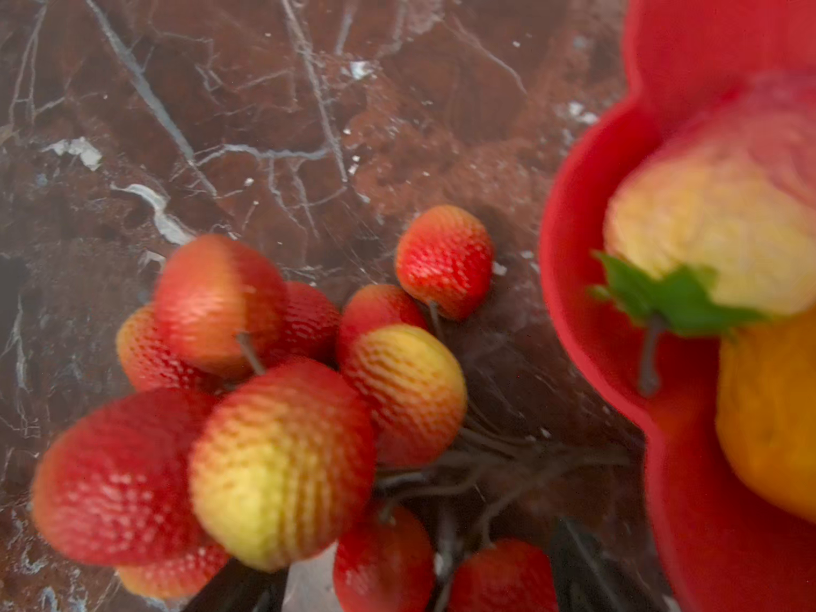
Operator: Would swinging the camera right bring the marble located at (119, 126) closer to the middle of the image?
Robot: No
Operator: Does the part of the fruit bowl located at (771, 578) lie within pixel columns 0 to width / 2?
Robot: No
